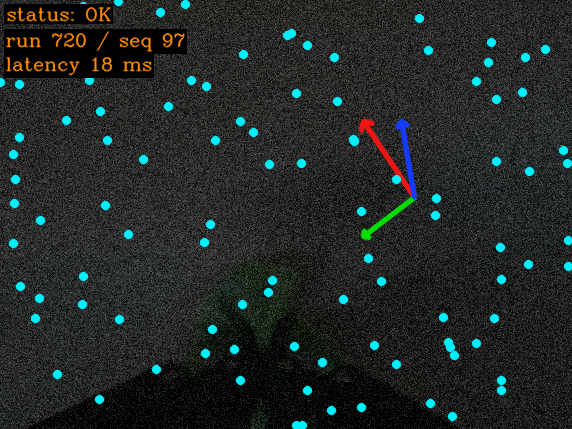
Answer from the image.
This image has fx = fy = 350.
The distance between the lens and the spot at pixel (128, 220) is 16.6 centimeters.
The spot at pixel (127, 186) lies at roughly 16.6 centimeters from the camera.
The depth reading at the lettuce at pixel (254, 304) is 14.5 centimeters.
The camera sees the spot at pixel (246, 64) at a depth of 16.8 centimeters.
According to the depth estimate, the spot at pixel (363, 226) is 16.5 centimeters from the camera.
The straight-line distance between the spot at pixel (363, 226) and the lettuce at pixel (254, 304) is 6.2 centimeters.
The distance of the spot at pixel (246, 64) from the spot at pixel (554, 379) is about 21.0 centimeters.
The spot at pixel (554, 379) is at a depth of 16.2 centimeters.
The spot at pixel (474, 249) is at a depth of 16.5 centimeters.
